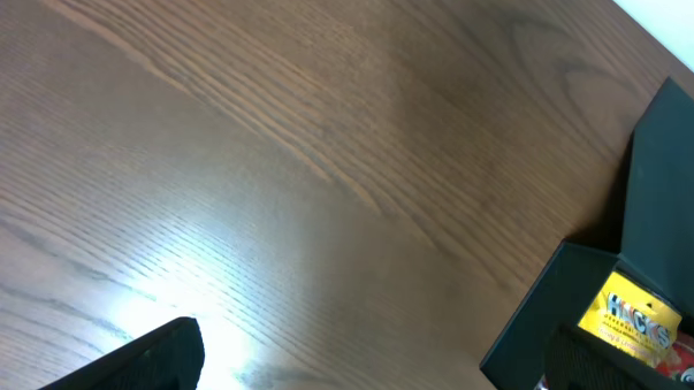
Question: How far in front of the tool tip does the yellow packet sit along the tool axis, ignoring sideways offset?
Answer: 0.212 m

Question: How far left/right must the TCP travel to sit in line with the yellow packet?
Answer: 0.259 m to the right

